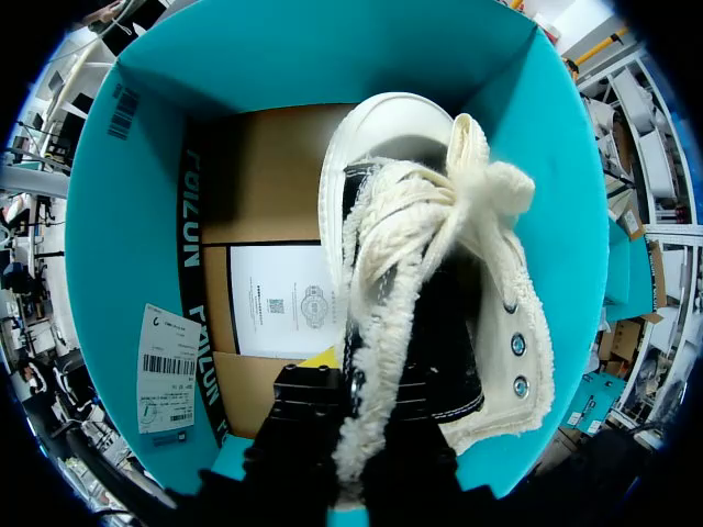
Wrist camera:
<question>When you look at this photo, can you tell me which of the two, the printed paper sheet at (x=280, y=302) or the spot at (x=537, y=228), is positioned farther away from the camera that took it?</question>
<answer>The printed paper sheet at (x=280, y=302)</answer>
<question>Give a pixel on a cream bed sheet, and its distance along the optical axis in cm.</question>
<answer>No cream bed sheet visible</answer>
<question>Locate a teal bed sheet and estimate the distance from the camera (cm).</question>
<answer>No teal bed sheet in this image</answer>
